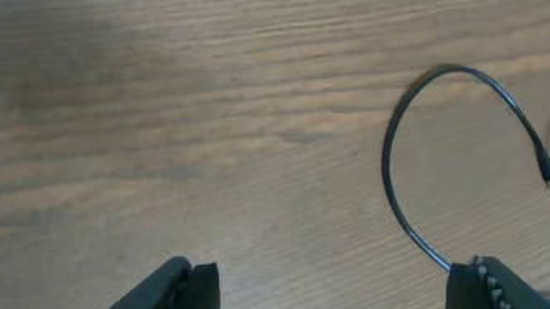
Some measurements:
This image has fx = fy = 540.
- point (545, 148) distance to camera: 17 in.
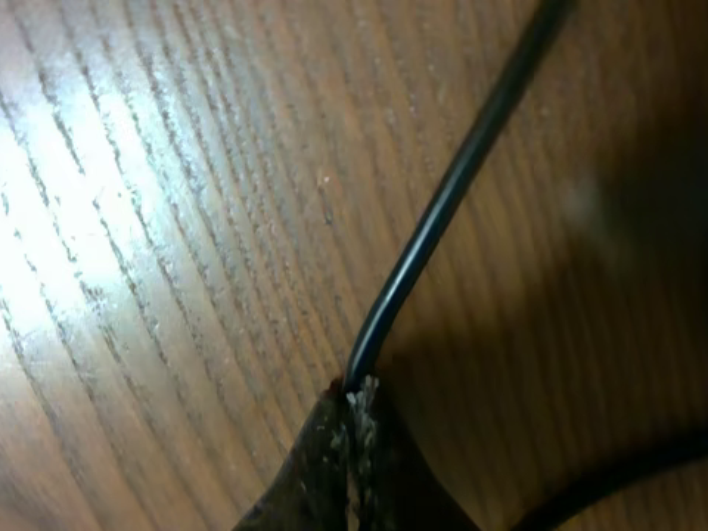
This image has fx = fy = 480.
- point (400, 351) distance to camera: 4 in.
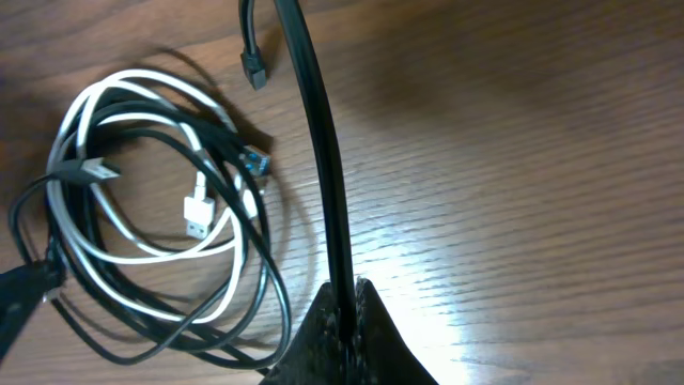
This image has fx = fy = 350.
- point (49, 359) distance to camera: 9 in.
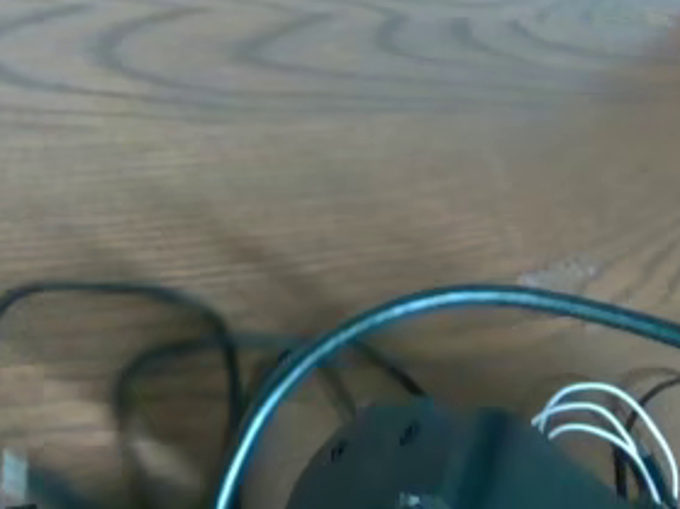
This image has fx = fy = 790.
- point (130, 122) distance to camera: 18 in.
